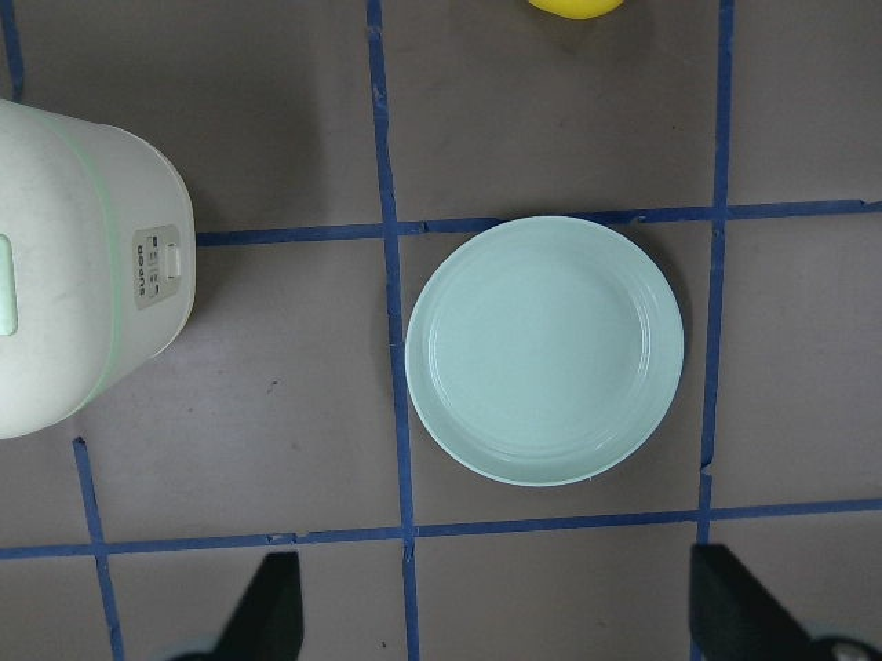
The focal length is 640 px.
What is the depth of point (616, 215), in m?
0.47
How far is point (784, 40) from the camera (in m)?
0.44
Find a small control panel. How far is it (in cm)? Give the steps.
Pixel: (156, 269)
Edge pixels: (156, 228), (159, 301)
Size in the image = sqrt((159 - 156)^2 + (301 - 228)^2) = 73 px
Real size ≈ 4.2 cm
Distance from the camera = focal length * real size / size in the image = 640 * 4.2 / 73 = 36.8 cm
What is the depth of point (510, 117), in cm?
44.8
